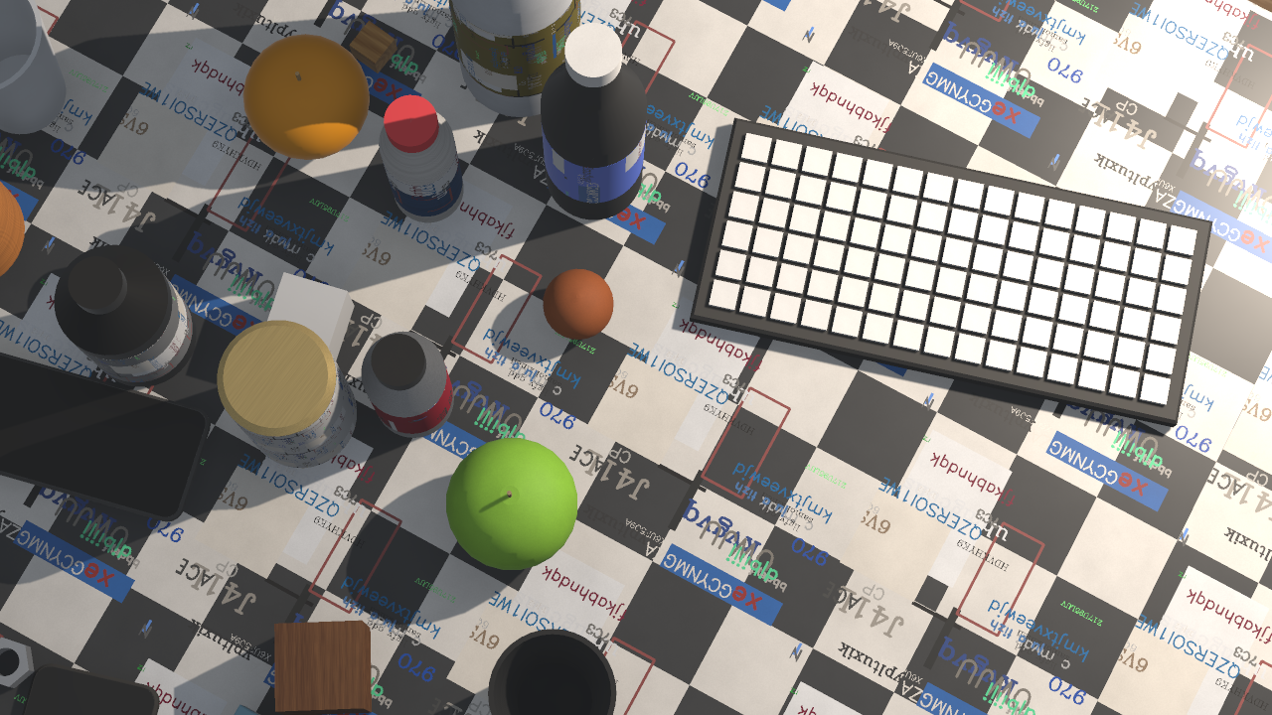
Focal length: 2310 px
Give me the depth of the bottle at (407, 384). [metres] 1.28
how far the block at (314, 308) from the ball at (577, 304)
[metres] 0.16
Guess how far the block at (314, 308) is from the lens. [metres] 1.37
